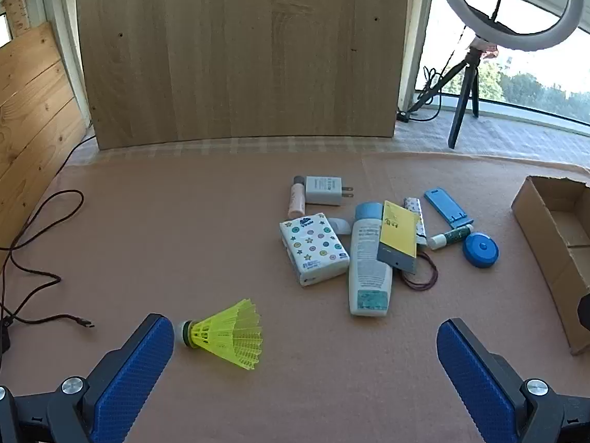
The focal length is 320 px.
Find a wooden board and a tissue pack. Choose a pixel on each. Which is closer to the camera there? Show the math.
Wooden board: at (242, 26), depth ≈ 41.0 cm
Tissue pack: at (315, 248), depth ≈ 33.1 cm
Depths: 33.1 < 41.0
Closer to the camera: tissue pack
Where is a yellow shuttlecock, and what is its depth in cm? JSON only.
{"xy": [230, 334], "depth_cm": 23.8}
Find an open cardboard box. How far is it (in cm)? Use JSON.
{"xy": [548, 274], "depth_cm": 32.6}
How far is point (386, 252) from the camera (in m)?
0.334
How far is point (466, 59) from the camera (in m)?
0.480
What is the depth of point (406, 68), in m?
0.546
